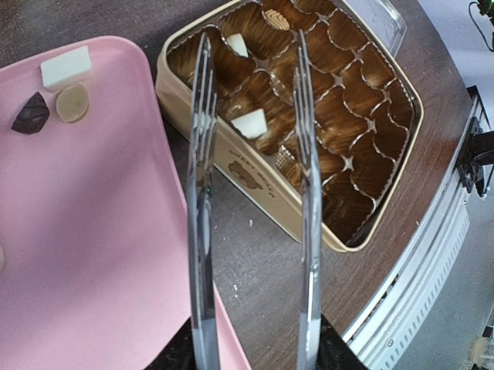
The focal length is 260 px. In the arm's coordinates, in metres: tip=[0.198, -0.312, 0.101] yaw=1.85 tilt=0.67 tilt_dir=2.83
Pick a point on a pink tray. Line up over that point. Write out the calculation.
Pink tray: at (95, 277)
Where the gripper would land: (205, 280)
Offset right in the picture ≈ -0.078 m
Offset up in the picture ≈ 0.001 m
Picture right, in the arm's axes = (cos(yaw), sin(yaw)) = (cos(1.85), sin(1.85)) = (-0.276, 0.961)
Picture up, in the arm's axes = (-sin(yaw), cos(yaw)) = (-0.961, -0.276)
Move = offset right × picture right + offset up × picture up = -0.078 × (-0.276, 0.961) + 0.001 × (-0.961, -0.276) = (0.021, -0.075) m
New position = tip + move = (0.198, -0.312) + (0.021, -0.075) = (0.219, -0.387) m
Distance to move = √(0.021² + (-0.075)²) = 0.078 m
Lined up before the move (within 0.02 m)? 0.078 ≥ 0.02, so no
